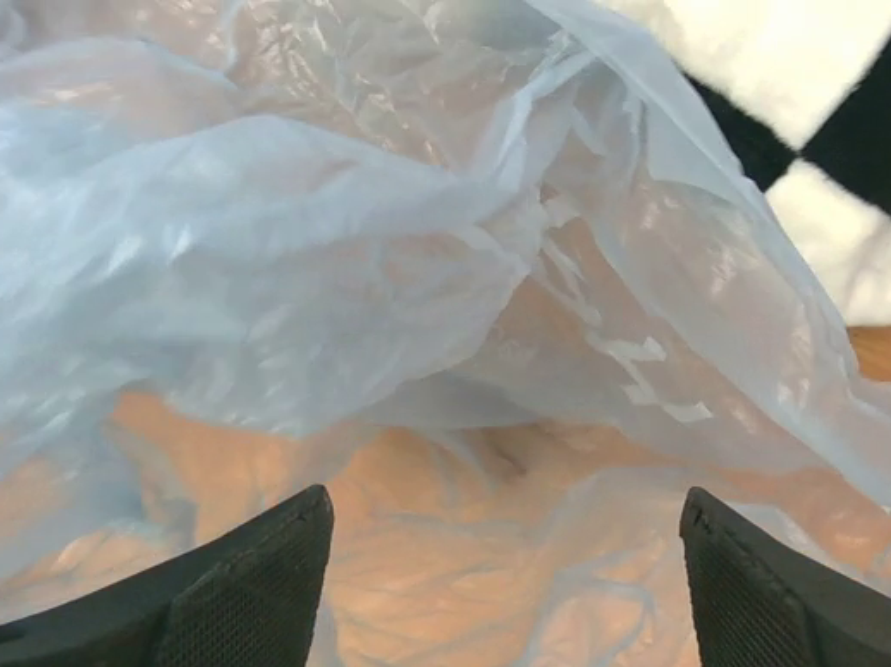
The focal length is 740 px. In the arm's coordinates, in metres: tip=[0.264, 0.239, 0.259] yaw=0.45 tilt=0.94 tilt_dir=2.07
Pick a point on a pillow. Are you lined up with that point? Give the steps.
Pillow: at (821, 73)
Spot straight below the gripper: (551, 482)
Gap right in the picture ≈ 0.100 m
Gap up in the picture ≈ 0.146 m
Picture right, in the arm's axes = (cos(yaw), sin(yaw)) = (cos(0.45), sin(0.45)) = (0.900, 0.435)
Picture up, in the arm's axes = (-sin(yaw), cos(yaw)) = (-0.435, 0.900)
Move = gap right × picture right + gap up × picture up = 0.100 × (0.900, 0.435) + 0.146 × (-0.435, 0.900) = (0.026, 0.175) m
Goal = tip + move = (0.264, 0.239) + (0.026, 0.175) = (0.290, 0.414) m
Distance to move = √(0.026² + 0.175²) = 0.177 m
Lined up (within 0.02 m)? 0.177 ≥ 0.02, so no
